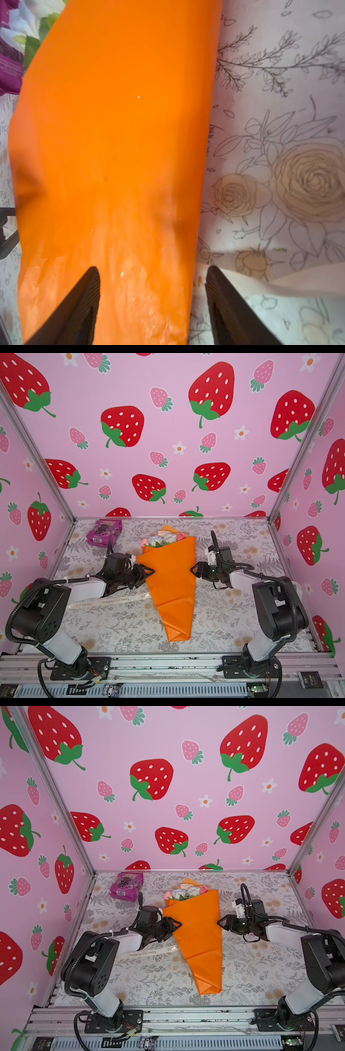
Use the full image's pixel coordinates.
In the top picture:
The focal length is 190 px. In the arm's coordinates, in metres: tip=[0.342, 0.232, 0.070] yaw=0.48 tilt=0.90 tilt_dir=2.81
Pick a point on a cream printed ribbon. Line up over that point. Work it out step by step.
Cream printed ribbon: at (327, 283)
Going straight down, the gripper lands at: (202, 252)
Error right in the image ≈ 0.065 m
Error up in the image ≈ -0.003 m
Image right, in the arm's axes = (cos(yaw), sin(yaw)) = (cos(0.48), sin(0.48)) = (0.887, 0.462)
Image up, in the arm's axes = (-sin(yaw), cos(yaw)) = (-0.462, 0.887)
Move = error right · image right + error up · image up = 0.065 · (0.887, 0.462) + (-0.003) · (-0.462, 0.887) = (0.059, 0.027) m
Goal = tip + move = (0.342, 0.232) + (0.059, 0.027) = (0.401, 0.259) m
Distance to move = √(0.059² + 0.027²) = 0.065 m
Lined up before moving (within 0.02 m)? 0.065 ≥ 0.02, so no
